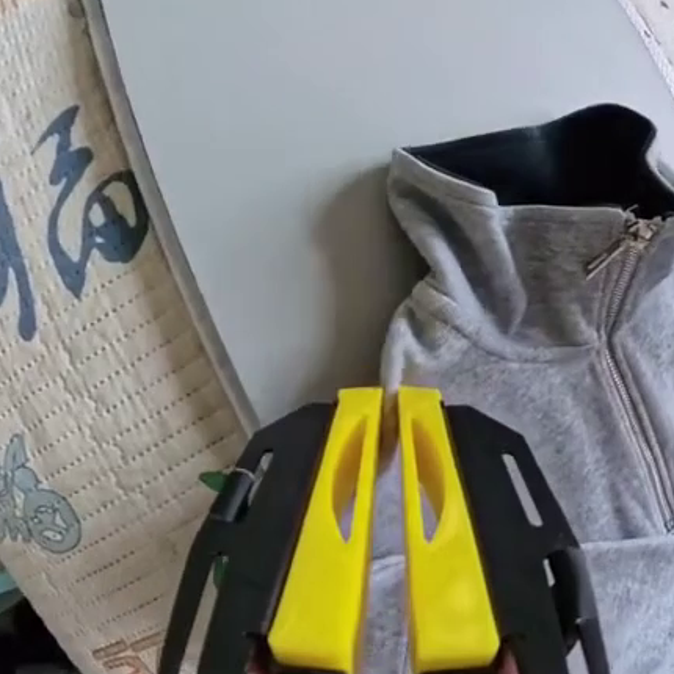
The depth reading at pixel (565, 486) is 232 millimetres.
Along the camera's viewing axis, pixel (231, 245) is 206 millimetres out.
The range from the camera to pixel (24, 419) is 199 millimetres.
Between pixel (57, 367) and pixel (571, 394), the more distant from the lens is pixel (571, 394).
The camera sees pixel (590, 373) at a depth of 242 millimetres.
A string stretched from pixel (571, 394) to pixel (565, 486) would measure 57 millimetres.
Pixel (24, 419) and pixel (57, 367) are 34 millimetres apart.
